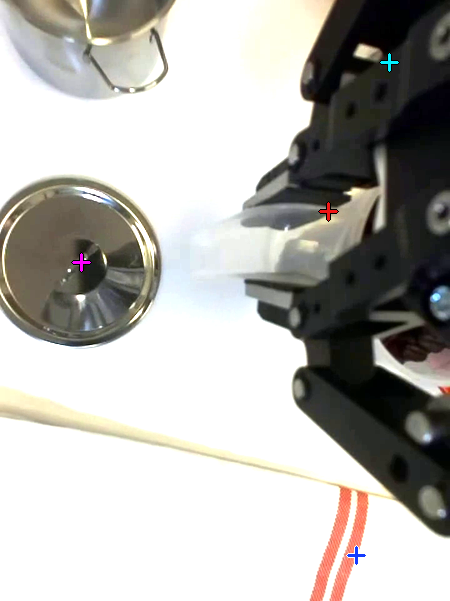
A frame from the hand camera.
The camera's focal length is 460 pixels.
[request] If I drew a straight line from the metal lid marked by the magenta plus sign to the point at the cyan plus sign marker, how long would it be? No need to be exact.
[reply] ~22 centimetres
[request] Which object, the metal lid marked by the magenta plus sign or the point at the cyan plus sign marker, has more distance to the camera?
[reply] the metal lid marked by the magenta plus sign
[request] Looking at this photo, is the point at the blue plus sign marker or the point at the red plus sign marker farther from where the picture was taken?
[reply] the point at the blue plus sign marker
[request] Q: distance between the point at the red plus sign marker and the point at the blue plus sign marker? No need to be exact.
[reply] ~27 centimetres
